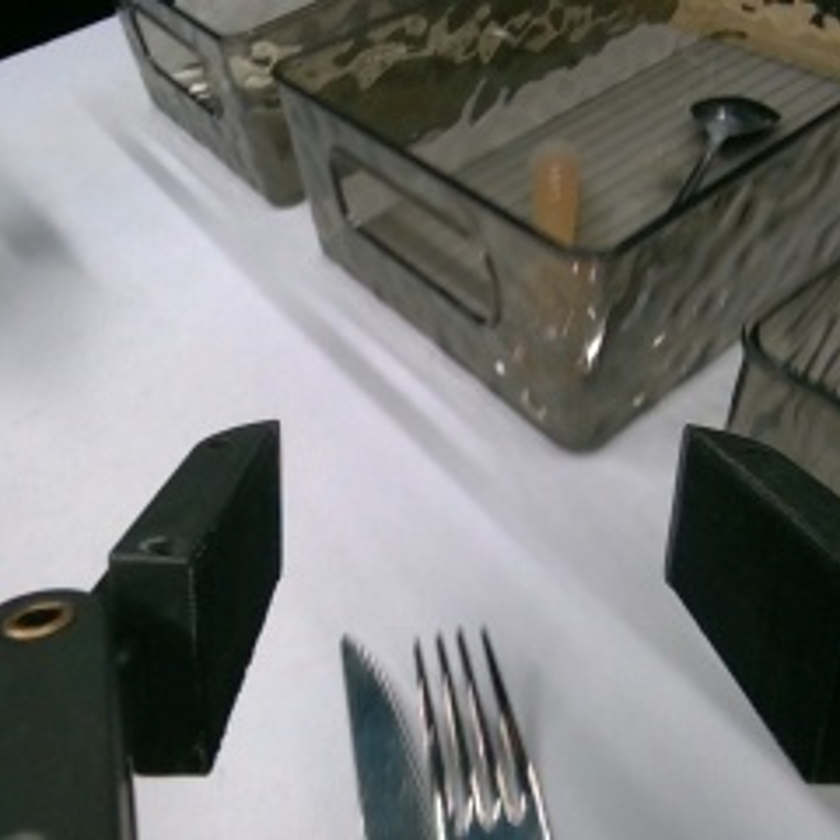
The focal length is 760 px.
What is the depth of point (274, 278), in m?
0.309
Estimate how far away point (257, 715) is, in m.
0.193
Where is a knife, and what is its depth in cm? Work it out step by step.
Pixel: (390, 778)
Edge pixels: (356, 744), (411, 734)
Size in pixels = √((411 - 356)² + (744 - 734)²) = 56 px
True size ≈ 1.4 cm
Distance = focal length × true size / size in pixels = 760 × 1.4 / 56 = 19.0 cm
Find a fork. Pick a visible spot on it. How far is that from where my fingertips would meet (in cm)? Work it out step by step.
Where the fingertips would meet: at (461, 465), depth ≈ 11.2 cm
Fork: at (481, 775), depth ≈ 17.6 cm
Ahead = object depth - fingertip depth = 17.6 - 11.2 = 6.4 cm
Right of the fingertips ≈ 1.0 cm
Down from the fingertips ≈ 7.6 cm
Total distance = √(ahead² + right² + down²) = √(6.4² + 1.0² + 7.6²) = 10.0 cm
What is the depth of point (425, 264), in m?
0.249
